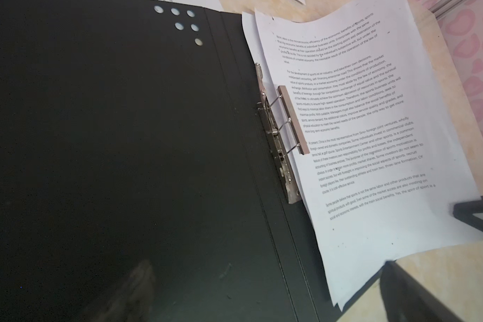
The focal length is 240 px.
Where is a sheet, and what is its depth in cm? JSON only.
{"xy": [384, 178], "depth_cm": 27.7}
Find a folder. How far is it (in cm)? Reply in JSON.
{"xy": [105, 138], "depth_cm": 16.1}
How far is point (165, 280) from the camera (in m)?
0.154
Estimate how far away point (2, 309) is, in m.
0.115
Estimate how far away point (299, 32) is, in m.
0.312
